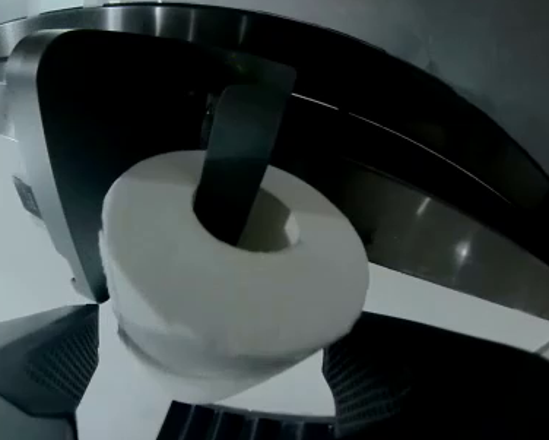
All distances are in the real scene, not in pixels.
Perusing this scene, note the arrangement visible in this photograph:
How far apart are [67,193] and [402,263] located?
26.5 cm

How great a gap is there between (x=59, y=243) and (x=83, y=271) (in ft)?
0.07

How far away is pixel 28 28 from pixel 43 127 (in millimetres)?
556

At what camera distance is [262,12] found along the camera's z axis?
0.785 ft

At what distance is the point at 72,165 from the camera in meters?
0.06

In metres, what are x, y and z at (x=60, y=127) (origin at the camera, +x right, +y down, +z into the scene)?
(-0.074, -0.033, 0.049)

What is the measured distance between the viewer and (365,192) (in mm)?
176

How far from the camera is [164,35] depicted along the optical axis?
0.24 m

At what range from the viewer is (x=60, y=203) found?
6.2cm

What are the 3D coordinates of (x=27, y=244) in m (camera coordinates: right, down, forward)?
(-0.591, 0.081, 0.319)

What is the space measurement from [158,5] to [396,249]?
0.44m

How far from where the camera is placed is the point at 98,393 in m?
0.36

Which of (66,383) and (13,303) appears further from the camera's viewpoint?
(13,303)

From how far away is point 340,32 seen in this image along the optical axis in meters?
0.26

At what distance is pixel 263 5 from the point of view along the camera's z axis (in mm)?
233

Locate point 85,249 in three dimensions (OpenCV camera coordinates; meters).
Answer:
(-0.097, 0.018, 0.087)

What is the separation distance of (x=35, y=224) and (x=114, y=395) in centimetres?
45.7

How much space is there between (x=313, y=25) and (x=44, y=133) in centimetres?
34.0

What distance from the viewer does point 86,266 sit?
0.09 m
